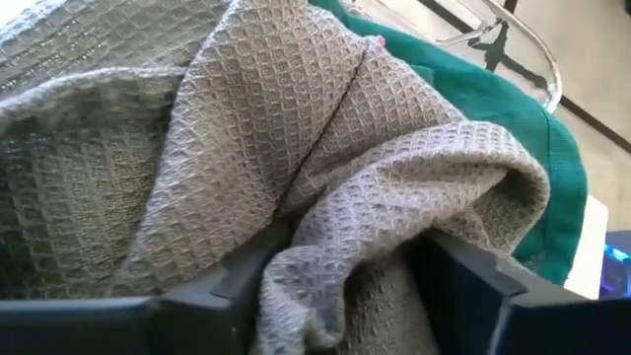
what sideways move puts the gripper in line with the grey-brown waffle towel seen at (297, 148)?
1.8 cm to the left
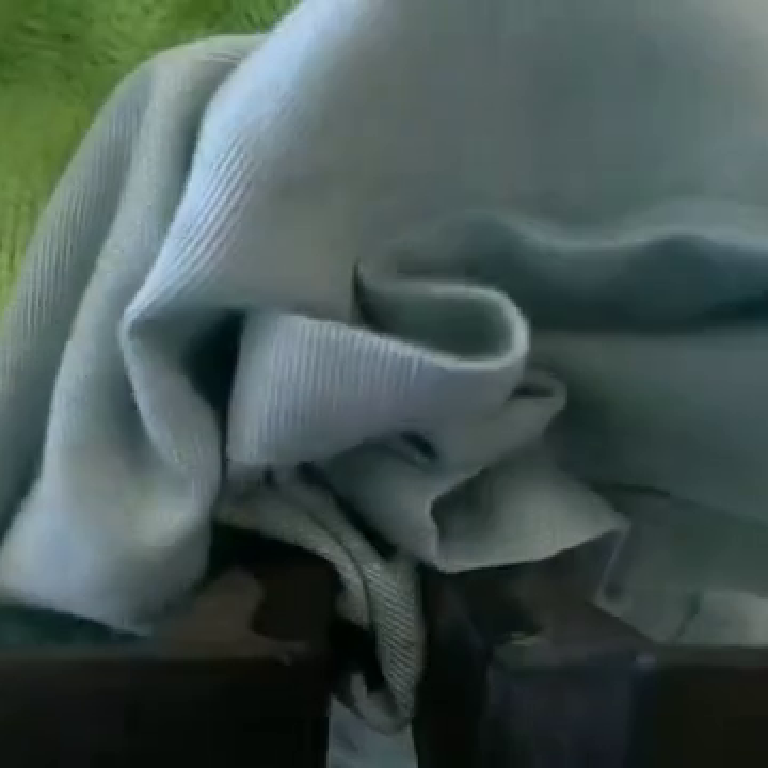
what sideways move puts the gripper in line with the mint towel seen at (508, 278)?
1.8 cm to the right
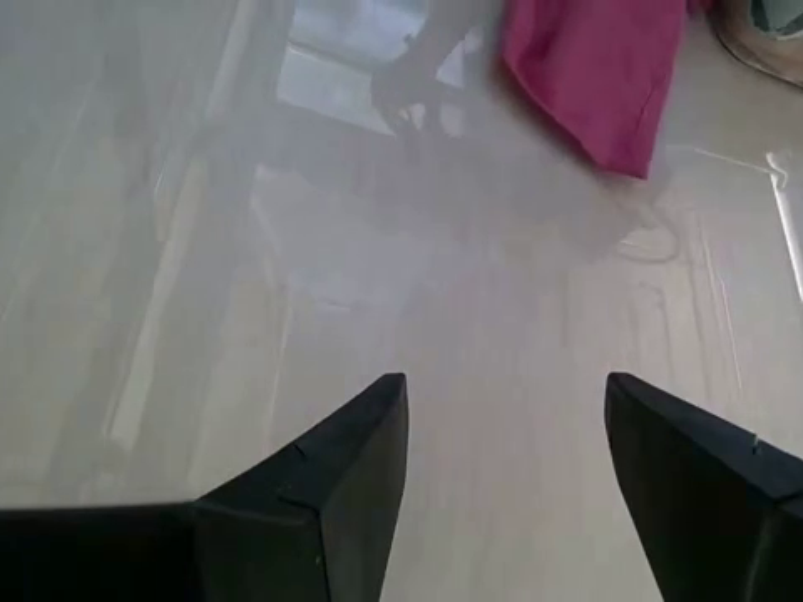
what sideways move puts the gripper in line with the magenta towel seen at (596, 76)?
6.5 cm to the right
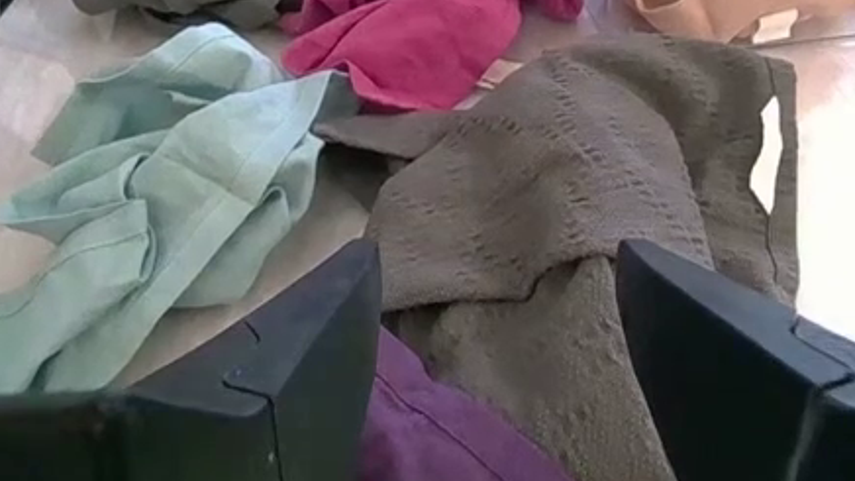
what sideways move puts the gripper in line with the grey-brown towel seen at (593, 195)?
5.3 cm to the right
